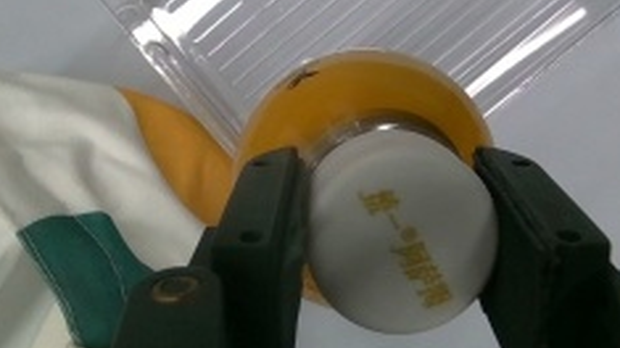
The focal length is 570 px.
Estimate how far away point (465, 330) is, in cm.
34.7
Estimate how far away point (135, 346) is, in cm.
6.0
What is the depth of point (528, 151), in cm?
33.0
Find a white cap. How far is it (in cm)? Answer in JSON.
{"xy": [399, 201], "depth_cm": 8.7}
